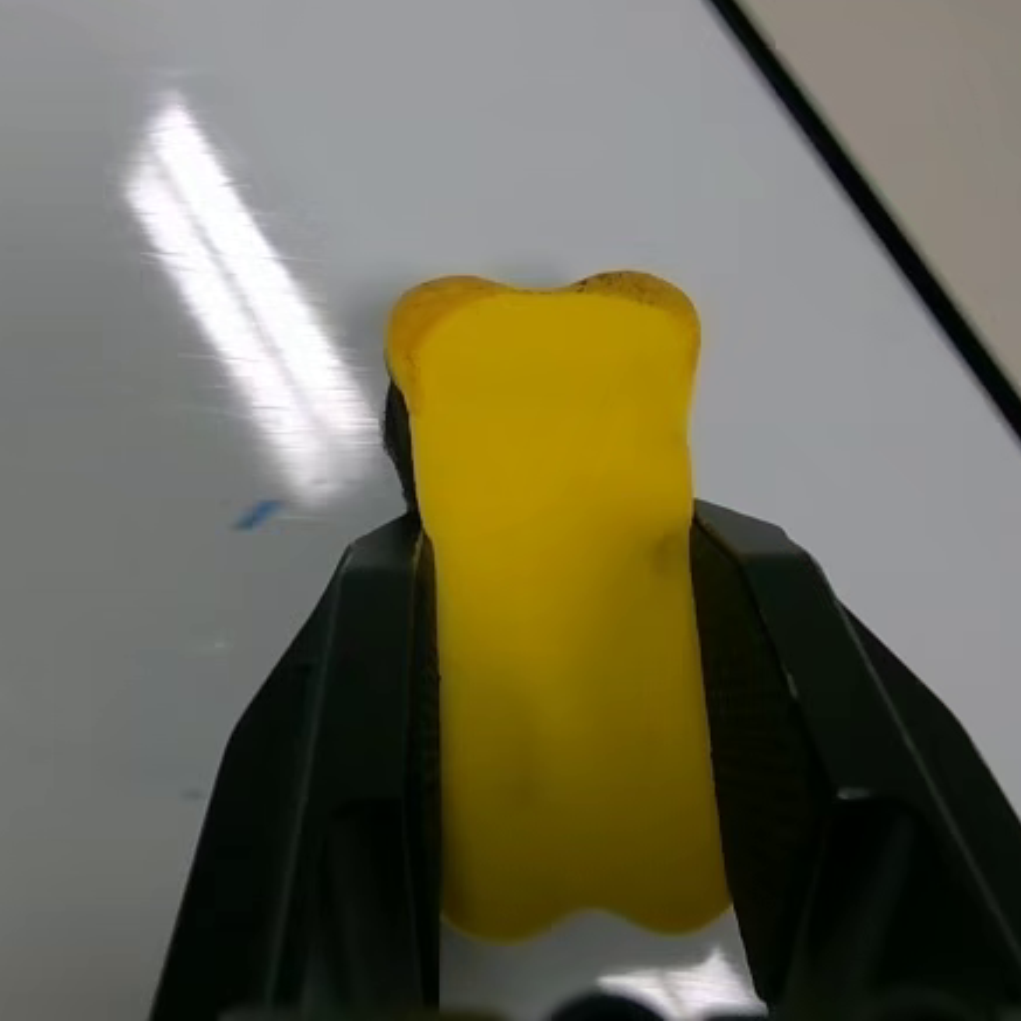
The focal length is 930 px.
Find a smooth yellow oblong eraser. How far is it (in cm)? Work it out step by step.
Pixel: (547, 400)
Endpoints: (540, 292), (572, 908)
Size in the image = sqrt((572 - 540)^2 + (908 - 292)^2) = 617 px
True size ≈ 5.9 cm
Distance = focal length * true size / size in the image = 930 * 5.9 / 617 = 8.9 cm
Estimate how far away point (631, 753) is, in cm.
8.5
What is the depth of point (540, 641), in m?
0.087
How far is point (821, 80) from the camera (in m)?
0.138
